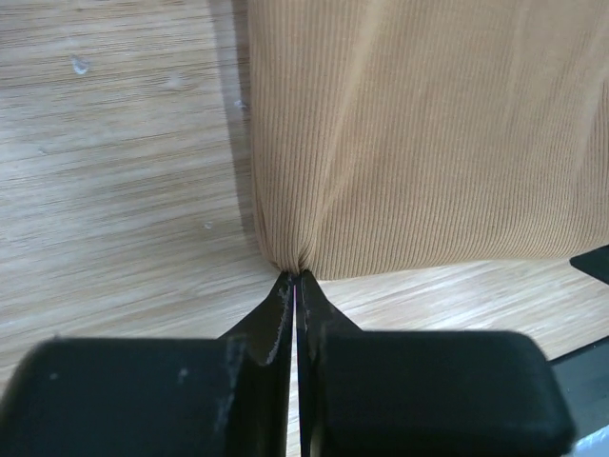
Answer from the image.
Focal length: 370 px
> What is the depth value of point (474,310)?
Its depth is about 206mm.
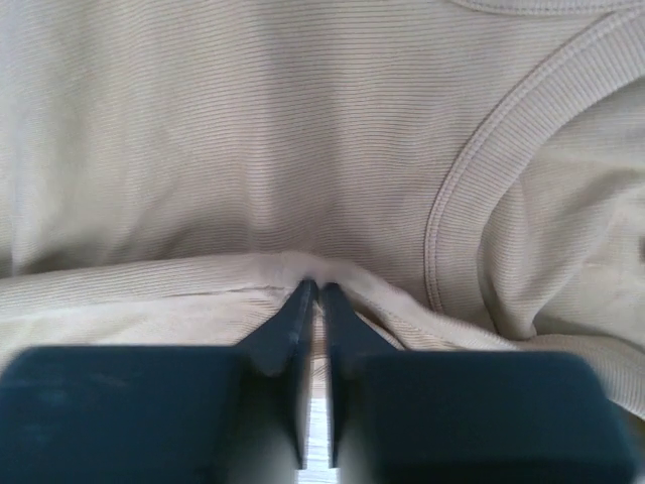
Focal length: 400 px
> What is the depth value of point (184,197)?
Its depth is about 182mm.
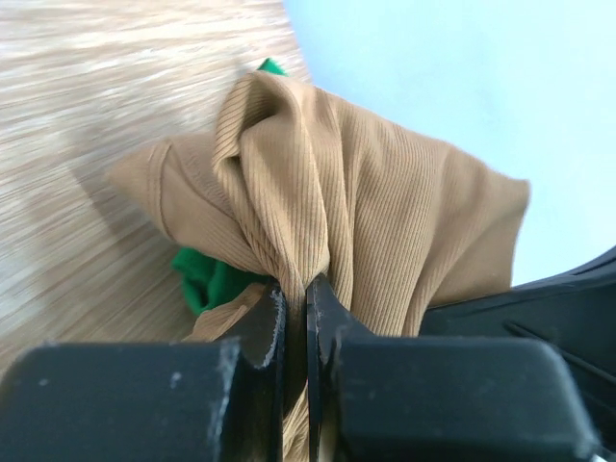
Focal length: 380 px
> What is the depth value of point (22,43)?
Its depth is about 142mm.
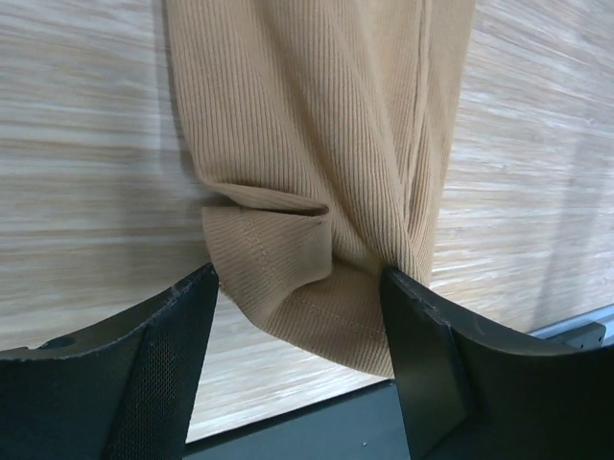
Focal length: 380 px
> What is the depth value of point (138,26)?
Its depth is about 118mm.
